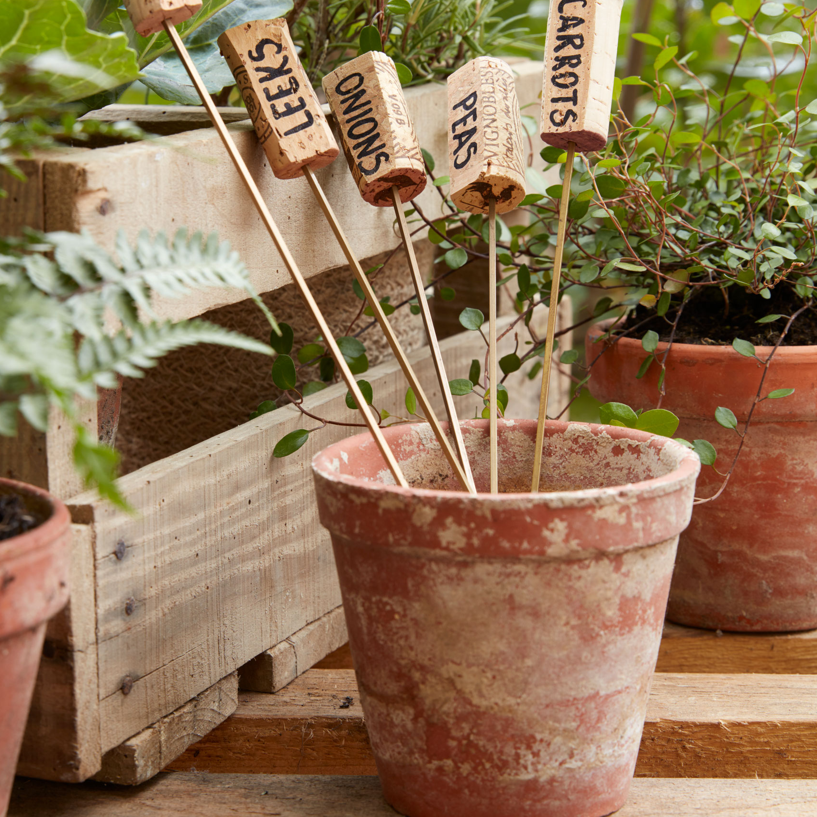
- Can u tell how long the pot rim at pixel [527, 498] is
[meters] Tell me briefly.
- It comes to about 0.098 m.
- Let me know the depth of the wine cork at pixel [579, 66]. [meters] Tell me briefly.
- 0.459 m from the camera.
